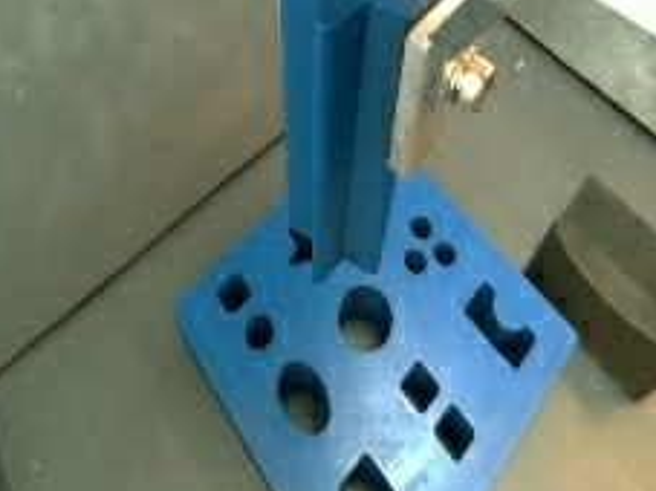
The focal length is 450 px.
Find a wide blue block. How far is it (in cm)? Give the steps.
Pixel: (429, 420)
Endpoints: (264, 471), (499, 252)
Apparent size = sqrt((499 - 264)^2 + (471 - 252)^2) = 321 px
Actual size ≈ 22.5 cm
Depth = focal length * actual size / apparent size = 450 * 22.5 / 321 = 31.5 cm
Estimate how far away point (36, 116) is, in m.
0.367
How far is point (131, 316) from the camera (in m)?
0.398
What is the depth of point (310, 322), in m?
0.347
